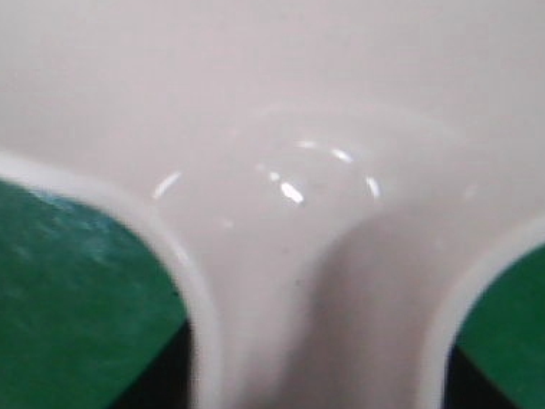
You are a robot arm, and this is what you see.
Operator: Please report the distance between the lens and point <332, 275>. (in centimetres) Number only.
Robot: 10.7
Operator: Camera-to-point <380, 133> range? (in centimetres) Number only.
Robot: 11.7
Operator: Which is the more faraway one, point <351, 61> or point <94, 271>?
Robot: point <94, 271>
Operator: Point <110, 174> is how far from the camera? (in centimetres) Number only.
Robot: 12.5
